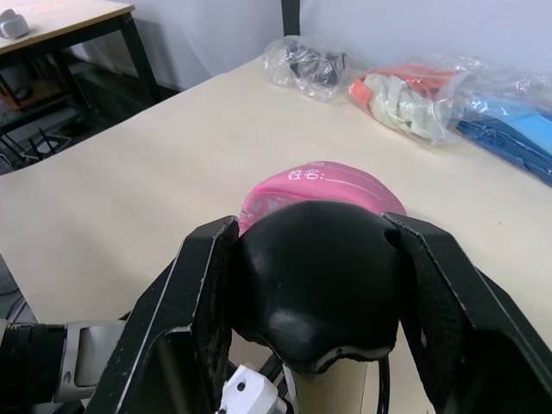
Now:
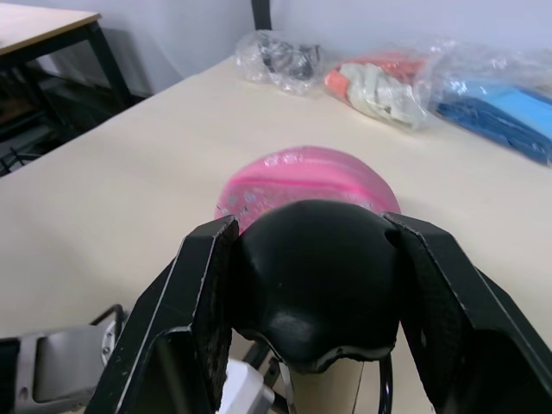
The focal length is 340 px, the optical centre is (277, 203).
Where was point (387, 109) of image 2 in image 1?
[408, 123]
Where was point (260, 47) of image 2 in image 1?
[287, 53]
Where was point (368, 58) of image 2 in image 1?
[393, 70]
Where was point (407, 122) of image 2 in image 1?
[426, 137]
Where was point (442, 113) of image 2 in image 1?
[462, 131]
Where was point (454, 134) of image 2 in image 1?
[472, 152]
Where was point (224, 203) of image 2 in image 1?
[249, 208]
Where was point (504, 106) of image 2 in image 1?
[524, 129]
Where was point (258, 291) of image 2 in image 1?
on the gripper
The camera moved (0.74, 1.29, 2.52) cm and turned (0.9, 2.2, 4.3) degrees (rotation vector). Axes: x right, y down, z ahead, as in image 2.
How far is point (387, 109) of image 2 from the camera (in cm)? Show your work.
In image 1: (408, 123)
Lens distortion: small
Corrected for the turn = (408, 123) rotated by (-0.9, -2.2, -4.3) degrees = (387, 121)
Disparity in y = 121 - 109 = 12 px
Pixels from centre = 121 - 203 = -82 px
Depth = (focal length · move down - pixels from centre · move ahead) / disparity = (340 · 1.29 - (-82) · 2.52) / 12 = (438.6 - (-206.64)) / 12 = 645.24 / 12 = 53.8 cm
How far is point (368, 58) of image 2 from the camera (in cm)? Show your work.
In image 1: (393, 70)
Lens distortion: small
Corrected for the turn = (393, 70) rotated by (-0.9, -2.2, -4.3) degrees = (368, 70)
Disparity in y = 70 - 58 = 12 px
Pixels from centre = 70 - 203 = -133 px
Depth = (focal length · move down - pixels from centre · move ahead) / disparity = (340 · 1.29 - (-133) · 2.52) / 12 = (438.6 - (-335.16)) / 12 = 773.76 / 12 = 64.5 cm
